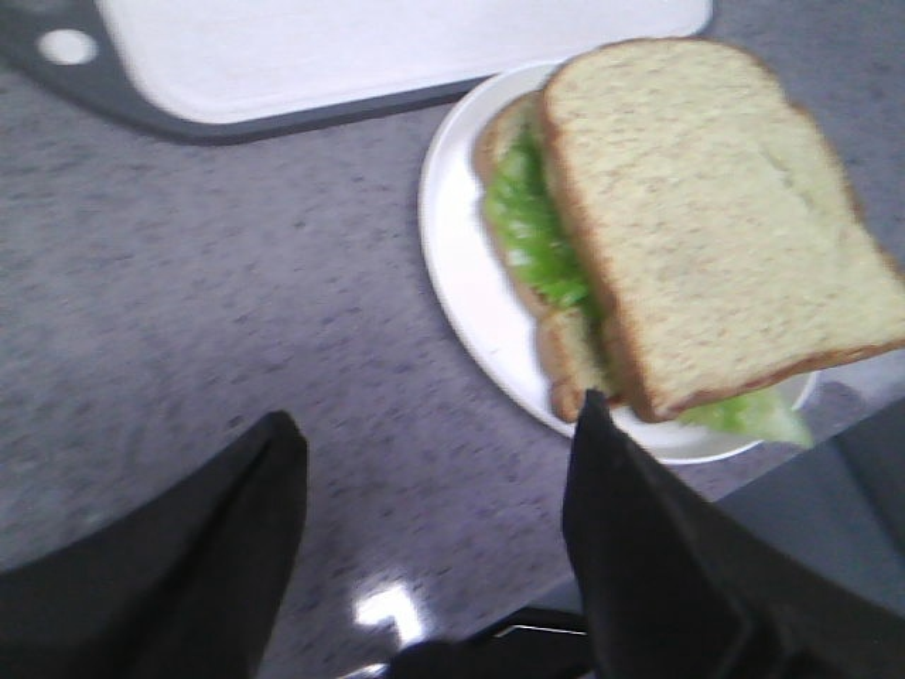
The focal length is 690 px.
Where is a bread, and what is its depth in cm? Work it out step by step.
Pixel: (706, 212)
Edges: (661, 40), (777, 381)
Size in pixels = sqrt((777 - 661)^2 + (381 - 40)^2) = 360 px
True size ≈ 13.8 cm
Distance = focal length * true size / size in pixels = 690 * 13.8 / 360 = 26.4 cm
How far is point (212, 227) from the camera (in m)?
0.259
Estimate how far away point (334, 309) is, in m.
0.262
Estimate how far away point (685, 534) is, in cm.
8.3
